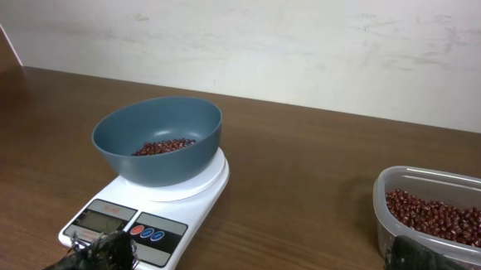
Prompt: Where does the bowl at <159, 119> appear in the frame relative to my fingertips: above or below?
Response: above

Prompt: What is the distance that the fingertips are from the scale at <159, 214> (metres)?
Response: around 0.28 m

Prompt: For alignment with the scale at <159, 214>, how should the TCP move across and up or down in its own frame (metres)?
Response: left 0.13 m, then down 0.14 m

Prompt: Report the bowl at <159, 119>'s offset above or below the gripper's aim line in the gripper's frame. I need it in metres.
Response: down 0.07 m

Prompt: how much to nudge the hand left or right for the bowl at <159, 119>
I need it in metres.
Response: left 0.17 m

